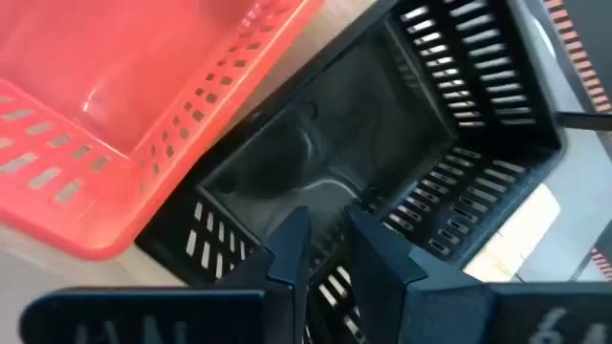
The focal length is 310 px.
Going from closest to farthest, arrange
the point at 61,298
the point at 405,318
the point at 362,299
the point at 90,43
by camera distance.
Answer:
the point at 61,298
the point at 405,318
the point at 362,299
the point at 90,43

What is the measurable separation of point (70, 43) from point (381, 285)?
183 millimetres

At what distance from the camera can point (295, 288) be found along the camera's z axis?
0.067 meters

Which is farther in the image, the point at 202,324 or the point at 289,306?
the point at 289,306

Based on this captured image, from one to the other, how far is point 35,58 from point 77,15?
29 mm

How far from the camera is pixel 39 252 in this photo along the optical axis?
0.548ft

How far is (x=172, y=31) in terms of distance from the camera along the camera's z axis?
0.167 m

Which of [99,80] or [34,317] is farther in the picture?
[99,80]

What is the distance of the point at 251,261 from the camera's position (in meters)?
0.068

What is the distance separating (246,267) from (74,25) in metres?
0.165

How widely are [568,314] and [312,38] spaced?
18.3 cm

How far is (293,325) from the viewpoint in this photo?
0.214ft

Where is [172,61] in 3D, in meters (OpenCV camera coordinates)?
(-0.073, -0.061, 0.170)

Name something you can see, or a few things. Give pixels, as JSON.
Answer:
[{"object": "black basket", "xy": [382, 162]}]

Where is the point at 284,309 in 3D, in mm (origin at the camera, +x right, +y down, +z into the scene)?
(-3, 23, 53)

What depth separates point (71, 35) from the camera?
6.06 inches

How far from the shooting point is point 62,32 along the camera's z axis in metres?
0.153

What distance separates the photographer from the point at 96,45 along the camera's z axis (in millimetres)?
158
